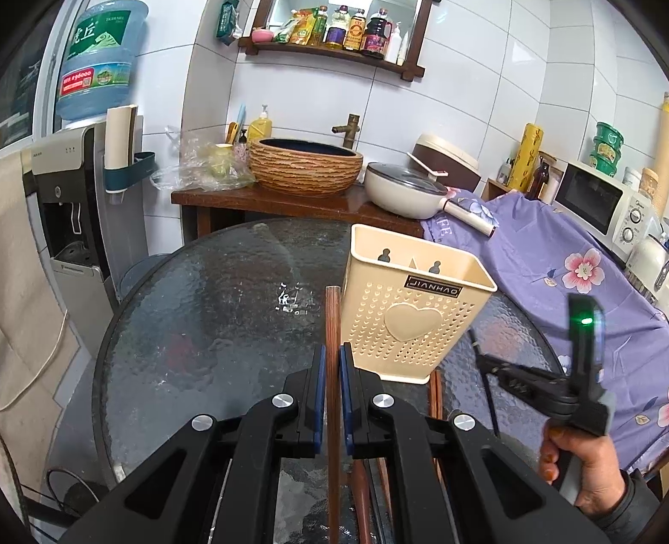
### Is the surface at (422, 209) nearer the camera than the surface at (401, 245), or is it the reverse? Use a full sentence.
Looking at the surface at (422, 209) and the surface at (401, 245), the camera sits closer to the surface at (401, 245).

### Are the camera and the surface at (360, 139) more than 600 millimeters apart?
Yes

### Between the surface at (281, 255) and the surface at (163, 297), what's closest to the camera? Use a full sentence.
Comparing the surface at (281, 255) with the surface at (163, 297), the nearer to the camera is the surface at (163, 297).

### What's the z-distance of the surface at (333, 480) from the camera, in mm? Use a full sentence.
The distance between the camera and the surface at (333, 480) comes out to 104 millimeters.

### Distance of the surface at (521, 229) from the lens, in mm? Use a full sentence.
The distance between the lens and the surface at (521, 229) is 804 millimeters.

